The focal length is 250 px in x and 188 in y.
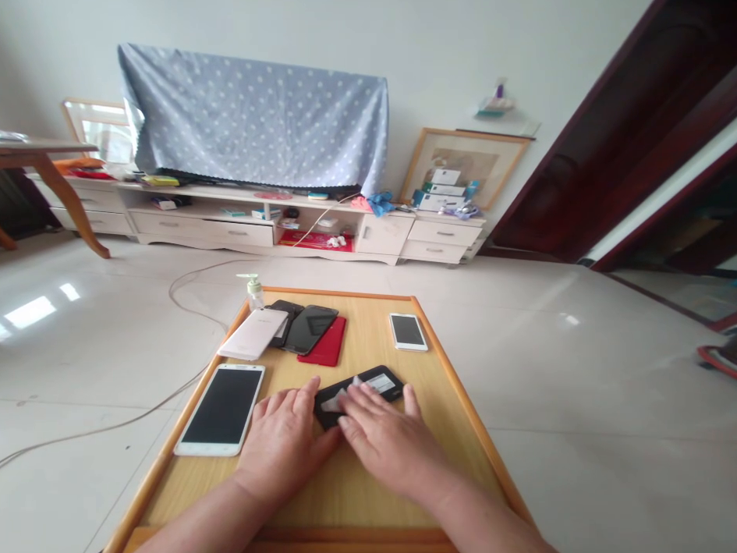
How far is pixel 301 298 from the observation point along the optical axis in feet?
1.97

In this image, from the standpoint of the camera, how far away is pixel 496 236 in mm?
2436

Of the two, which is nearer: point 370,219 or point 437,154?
point 370,219

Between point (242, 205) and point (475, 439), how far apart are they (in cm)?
195.5

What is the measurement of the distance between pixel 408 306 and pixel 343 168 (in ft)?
4.35

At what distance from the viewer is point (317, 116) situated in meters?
1.37

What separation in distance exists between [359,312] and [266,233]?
1.31 metres

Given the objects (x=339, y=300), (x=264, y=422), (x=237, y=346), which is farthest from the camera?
(x=339, y=300)

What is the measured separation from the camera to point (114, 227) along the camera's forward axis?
156.8cm

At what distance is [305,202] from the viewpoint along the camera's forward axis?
5.242 ft

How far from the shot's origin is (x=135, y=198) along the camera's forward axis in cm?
144.8

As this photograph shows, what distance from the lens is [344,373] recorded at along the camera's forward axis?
1.393 feet

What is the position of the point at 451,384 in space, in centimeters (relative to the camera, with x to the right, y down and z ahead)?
(14.0, 24.9, 44.6)

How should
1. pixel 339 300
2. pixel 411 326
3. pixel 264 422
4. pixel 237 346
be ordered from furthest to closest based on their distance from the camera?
pixel 339 300, pixel 411 326, pixel 237 346, pixel 264 422

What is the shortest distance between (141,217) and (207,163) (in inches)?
26.82

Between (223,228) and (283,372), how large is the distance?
1.54m

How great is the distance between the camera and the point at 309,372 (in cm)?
41.0

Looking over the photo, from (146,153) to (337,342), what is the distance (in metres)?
1.94

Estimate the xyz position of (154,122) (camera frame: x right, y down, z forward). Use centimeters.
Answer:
(-117.4, -112.2, 126.3)

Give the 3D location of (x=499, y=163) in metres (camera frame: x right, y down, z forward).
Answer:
(0.870, -1.017, 1.884)

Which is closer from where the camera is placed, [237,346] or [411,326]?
[237,346]

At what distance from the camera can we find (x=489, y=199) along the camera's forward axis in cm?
209.9
